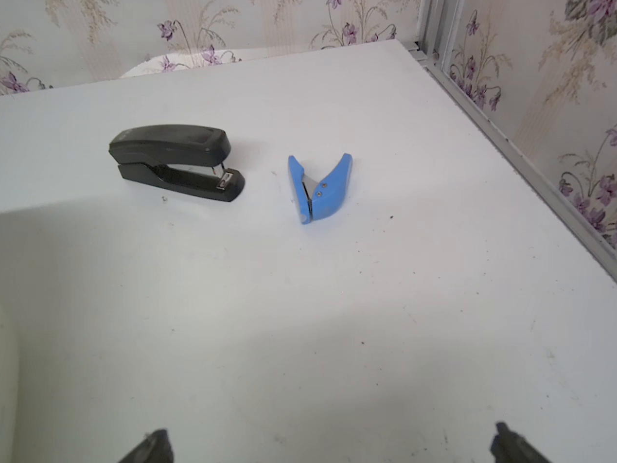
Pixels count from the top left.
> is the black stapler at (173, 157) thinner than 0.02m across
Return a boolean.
False
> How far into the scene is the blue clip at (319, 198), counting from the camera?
0.240m
